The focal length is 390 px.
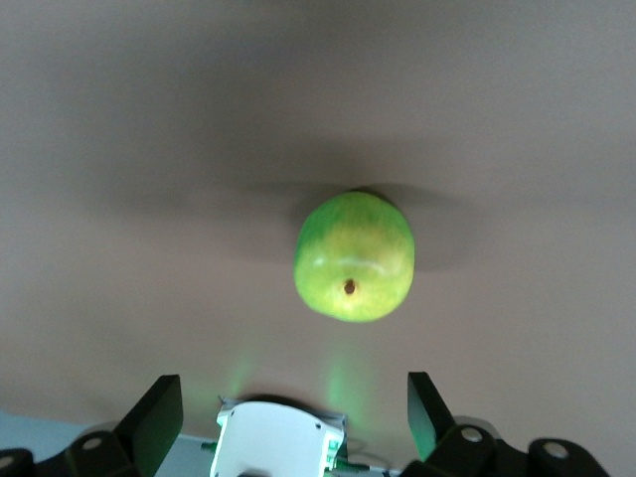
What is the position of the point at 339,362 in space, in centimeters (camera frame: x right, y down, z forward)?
(2.1, 13.6, 42.7)

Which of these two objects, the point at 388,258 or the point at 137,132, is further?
the point at 137,132

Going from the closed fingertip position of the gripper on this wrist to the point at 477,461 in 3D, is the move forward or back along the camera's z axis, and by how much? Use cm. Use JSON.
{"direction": "back", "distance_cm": 7.0}

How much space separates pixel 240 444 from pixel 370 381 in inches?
7.56

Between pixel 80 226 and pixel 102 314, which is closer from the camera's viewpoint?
pixel 80 226

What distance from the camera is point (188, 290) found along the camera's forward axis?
38.0 centimetres

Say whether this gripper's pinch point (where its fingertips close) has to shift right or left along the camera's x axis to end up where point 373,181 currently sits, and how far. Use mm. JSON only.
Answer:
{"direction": "right", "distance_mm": 46}

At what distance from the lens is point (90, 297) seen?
422mm

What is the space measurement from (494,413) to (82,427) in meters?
0.816

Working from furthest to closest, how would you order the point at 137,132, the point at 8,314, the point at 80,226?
the point at 8,314, the point at 80,226, the point at 137,132

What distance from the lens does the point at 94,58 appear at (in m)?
0.228

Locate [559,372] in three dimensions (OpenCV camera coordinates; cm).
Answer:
(23.3, 12.8, 37.0)

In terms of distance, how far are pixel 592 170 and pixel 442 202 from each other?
0.285ft

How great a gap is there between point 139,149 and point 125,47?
2.77 inches

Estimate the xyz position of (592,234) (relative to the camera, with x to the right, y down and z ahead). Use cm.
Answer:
(18.2, -0.4, 25.5)

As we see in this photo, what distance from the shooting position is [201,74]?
225 millimetres

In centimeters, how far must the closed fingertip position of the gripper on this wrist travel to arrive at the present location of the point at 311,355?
27.1

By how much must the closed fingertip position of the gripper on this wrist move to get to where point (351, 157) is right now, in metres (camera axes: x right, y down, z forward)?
(0.031, -0.113, 0.083)

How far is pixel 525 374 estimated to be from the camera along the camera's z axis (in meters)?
0.383

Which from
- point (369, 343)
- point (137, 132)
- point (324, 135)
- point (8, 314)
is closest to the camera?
point (324, 135)

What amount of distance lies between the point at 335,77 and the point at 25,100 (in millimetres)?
213

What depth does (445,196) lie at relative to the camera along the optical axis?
0.254 metres

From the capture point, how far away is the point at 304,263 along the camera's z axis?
0.238 meters

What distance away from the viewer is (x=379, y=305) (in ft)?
0.780

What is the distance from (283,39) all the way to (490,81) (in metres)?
0.111

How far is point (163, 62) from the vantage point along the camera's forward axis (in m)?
0.223

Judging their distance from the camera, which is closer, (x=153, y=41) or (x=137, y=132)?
(x=153, y=41)
